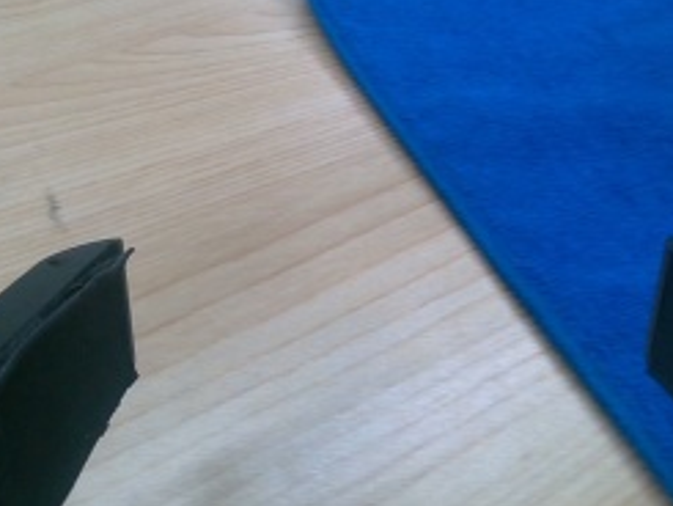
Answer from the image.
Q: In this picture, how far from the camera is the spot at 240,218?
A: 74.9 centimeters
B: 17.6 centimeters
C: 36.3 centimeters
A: B
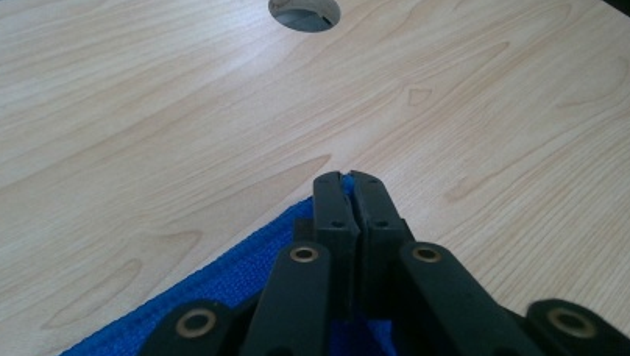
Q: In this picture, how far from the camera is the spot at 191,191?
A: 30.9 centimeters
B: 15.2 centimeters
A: B
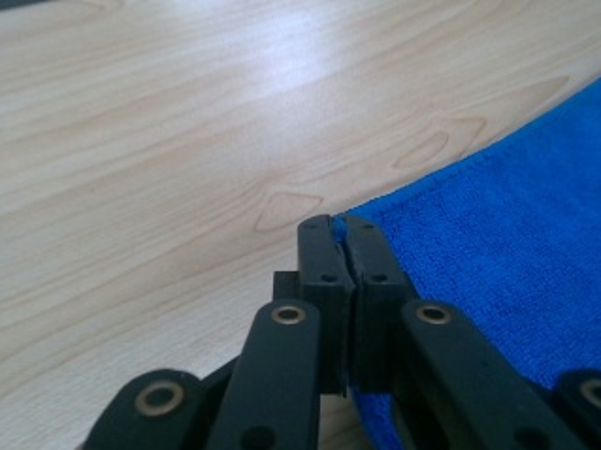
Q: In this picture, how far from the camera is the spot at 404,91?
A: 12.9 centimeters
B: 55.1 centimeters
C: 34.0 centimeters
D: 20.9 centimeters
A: D
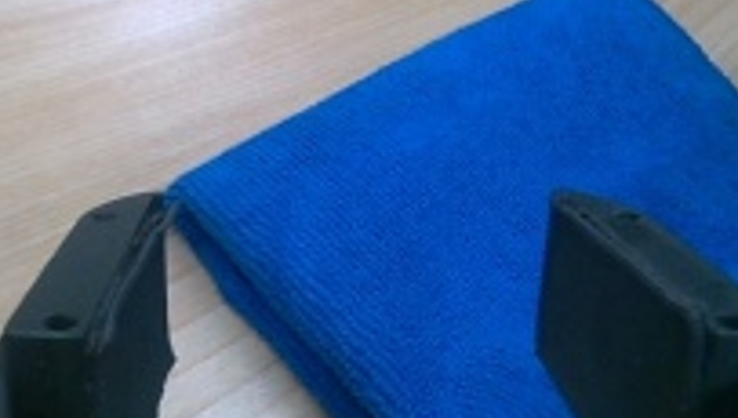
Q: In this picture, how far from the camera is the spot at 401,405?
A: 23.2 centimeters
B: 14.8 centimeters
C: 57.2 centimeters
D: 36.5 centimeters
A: B
